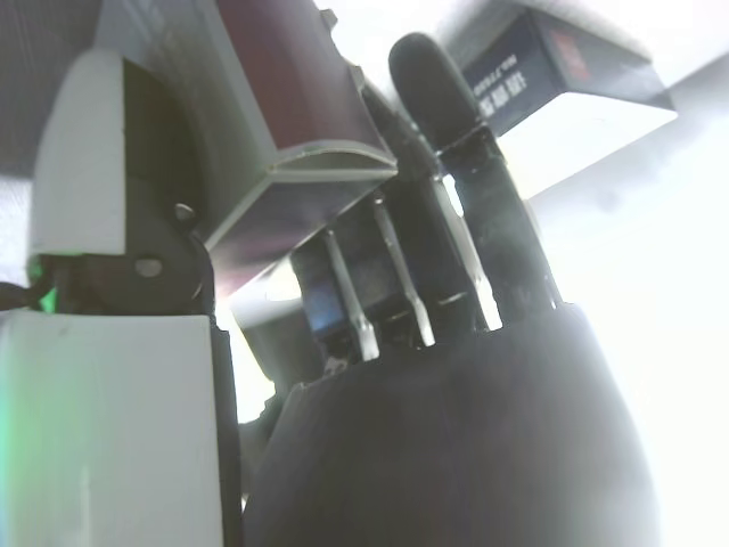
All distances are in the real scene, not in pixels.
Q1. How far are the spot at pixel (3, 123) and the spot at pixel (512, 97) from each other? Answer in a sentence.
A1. The vector from the spot at pixel (3, 123) to the spot at pixel (512, 97) has a length of 0.188 m.

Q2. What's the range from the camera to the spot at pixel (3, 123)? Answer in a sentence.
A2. The depth of the spot at pixel (3, 123) is 0.102 m.

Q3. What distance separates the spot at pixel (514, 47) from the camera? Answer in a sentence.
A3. The range from the camera to the spot at pixel (514, 47) is 0.174 m.

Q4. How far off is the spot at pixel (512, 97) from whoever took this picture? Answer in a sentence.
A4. The estimated depth of the spot at pixel (512, 97) from the camera is 0.177 m.

